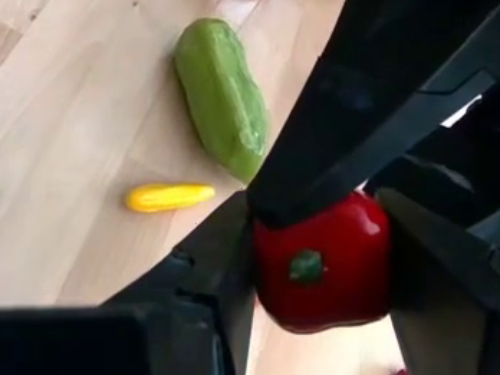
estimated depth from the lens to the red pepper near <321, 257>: 8.9 centimetres
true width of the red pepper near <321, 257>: 2.6 centimetres
